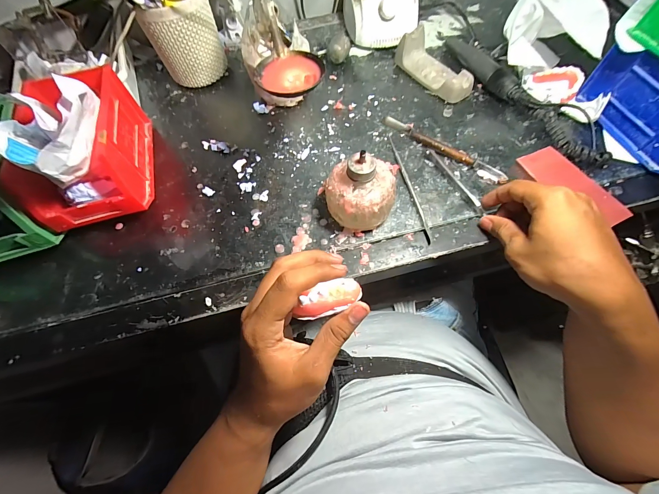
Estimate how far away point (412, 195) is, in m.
0.353
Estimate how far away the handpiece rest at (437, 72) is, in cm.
42.4
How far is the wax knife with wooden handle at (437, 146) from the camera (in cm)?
38.0
